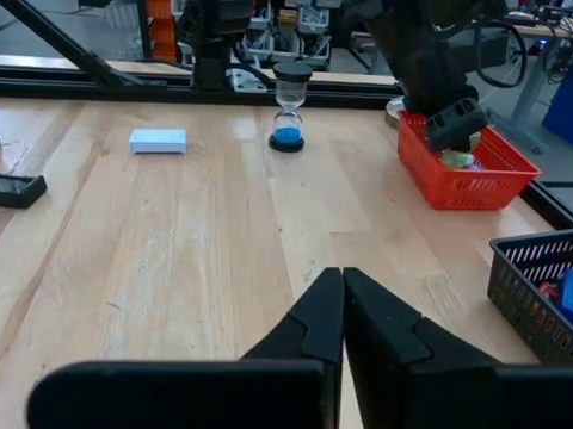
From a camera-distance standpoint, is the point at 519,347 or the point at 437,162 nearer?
the point at 519,347

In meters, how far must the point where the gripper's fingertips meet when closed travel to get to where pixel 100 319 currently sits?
0.224

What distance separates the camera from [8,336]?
0.255 metres

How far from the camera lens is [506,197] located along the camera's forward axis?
1.332 feet

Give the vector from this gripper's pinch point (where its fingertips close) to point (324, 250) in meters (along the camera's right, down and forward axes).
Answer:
(0.019, 0.014, 0.240)

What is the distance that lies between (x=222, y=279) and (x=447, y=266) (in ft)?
0.655

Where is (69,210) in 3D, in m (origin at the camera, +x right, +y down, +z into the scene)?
(-0.199, -0.004, 0.363)

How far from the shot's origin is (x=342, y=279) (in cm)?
9.6

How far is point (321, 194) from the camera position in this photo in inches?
16.53

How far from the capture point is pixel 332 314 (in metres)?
0.075

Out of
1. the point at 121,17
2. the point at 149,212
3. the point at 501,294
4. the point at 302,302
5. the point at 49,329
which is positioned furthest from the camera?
the point at 121,17

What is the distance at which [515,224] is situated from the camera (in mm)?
407

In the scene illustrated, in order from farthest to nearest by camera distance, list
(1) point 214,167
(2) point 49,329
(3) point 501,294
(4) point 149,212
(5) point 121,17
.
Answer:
(5) point 121,17 > (1) point 214,167 > (4) point 149,212 > (3) point 501,294 > (2) point 49,329

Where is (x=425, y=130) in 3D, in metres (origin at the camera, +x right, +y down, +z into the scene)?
(0.145, -0.088, 0.397)

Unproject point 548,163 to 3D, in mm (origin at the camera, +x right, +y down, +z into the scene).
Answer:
(1716, -332, 2447)

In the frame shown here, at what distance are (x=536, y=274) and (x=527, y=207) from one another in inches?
5.71

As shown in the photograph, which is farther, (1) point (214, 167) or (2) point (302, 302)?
(1) point (214, 167)

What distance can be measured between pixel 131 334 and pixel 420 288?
0.225 meters

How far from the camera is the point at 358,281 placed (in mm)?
93

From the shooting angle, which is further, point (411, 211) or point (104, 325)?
point (411, 211)

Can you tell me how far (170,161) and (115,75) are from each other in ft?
0.676

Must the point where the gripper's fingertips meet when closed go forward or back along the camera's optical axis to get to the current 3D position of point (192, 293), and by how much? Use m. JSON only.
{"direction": "forward", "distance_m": 0.188}

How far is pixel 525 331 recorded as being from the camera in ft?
0.903

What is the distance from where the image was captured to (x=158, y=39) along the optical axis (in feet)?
7.446

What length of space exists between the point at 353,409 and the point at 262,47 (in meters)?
2.060

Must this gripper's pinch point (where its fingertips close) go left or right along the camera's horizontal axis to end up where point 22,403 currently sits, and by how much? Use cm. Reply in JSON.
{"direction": "left", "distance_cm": 16.5}

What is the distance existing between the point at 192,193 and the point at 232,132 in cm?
15.2
